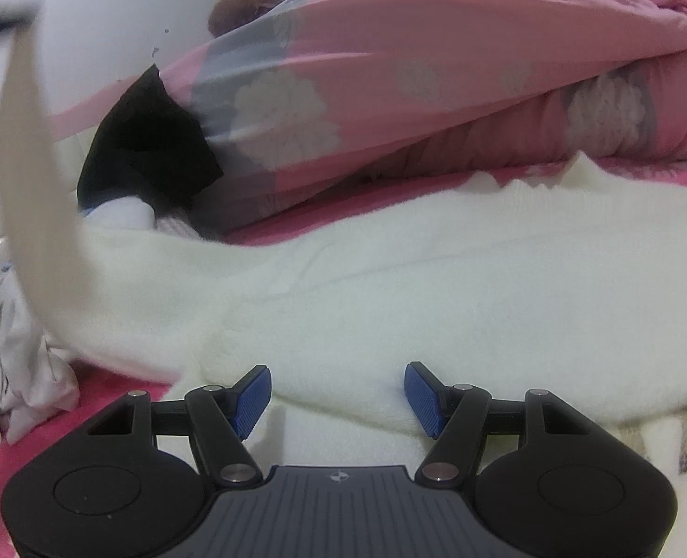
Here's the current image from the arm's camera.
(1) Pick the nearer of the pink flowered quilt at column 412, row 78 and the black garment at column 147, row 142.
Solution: pink flowered quilt
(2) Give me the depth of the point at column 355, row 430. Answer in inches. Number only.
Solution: 5.6
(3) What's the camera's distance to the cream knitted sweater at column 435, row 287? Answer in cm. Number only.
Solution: 21.1
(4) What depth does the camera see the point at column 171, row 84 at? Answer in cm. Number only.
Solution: 37.5
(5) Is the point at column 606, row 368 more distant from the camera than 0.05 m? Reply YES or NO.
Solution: YES
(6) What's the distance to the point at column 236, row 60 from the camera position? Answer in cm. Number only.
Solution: 32.5
